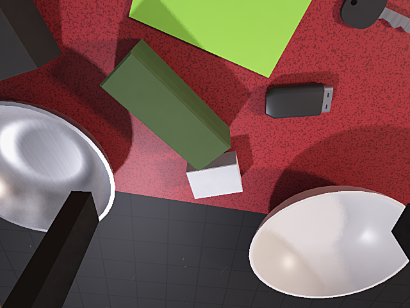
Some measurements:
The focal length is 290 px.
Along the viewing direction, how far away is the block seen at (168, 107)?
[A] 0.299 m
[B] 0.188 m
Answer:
B
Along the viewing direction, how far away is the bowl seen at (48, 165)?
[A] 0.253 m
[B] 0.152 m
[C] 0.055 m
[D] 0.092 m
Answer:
A
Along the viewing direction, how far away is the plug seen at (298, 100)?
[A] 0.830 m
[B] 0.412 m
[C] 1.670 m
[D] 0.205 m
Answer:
D
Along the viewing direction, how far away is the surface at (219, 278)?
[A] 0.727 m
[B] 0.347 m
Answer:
B
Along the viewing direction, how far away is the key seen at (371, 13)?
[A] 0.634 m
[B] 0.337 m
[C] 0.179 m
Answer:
C
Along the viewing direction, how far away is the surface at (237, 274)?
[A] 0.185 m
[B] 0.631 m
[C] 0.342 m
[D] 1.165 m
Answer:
C
